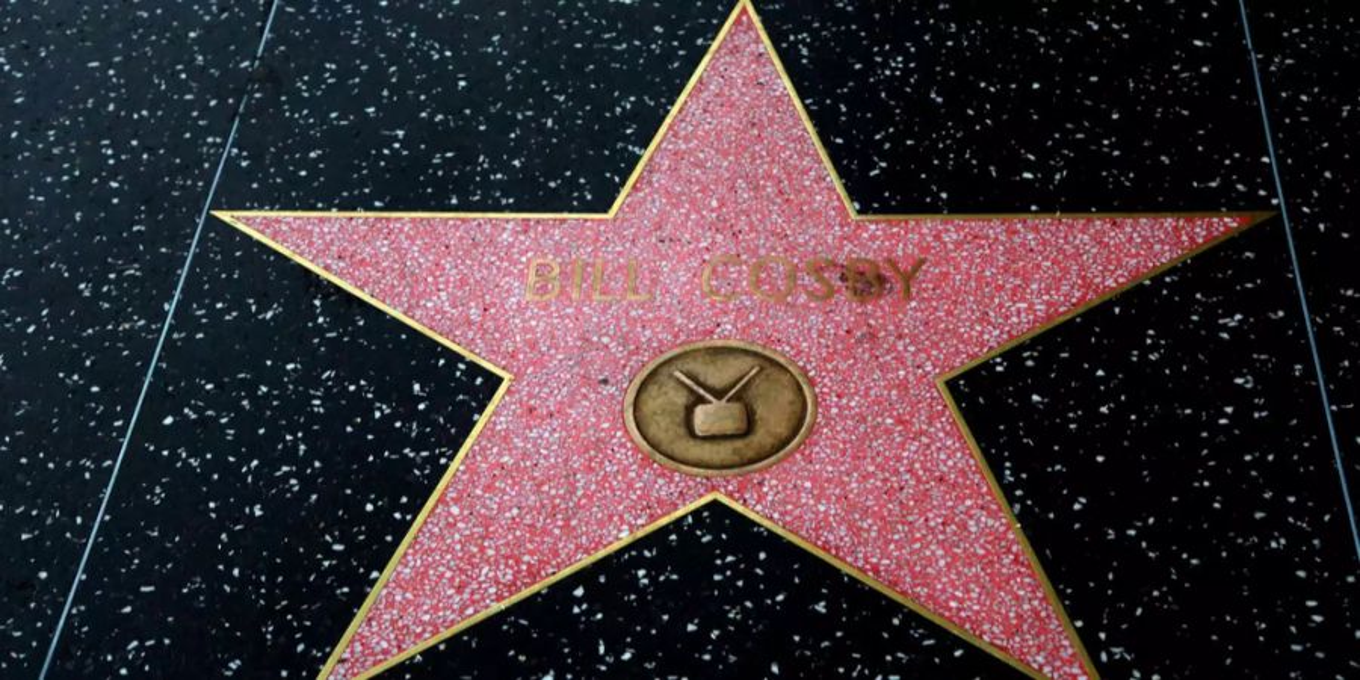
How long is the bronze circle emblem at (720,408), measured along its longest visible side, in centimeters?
around 15.0 centimeters
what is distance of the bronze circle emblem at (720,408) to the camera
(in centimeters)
Approximately 90.0 centimeters.
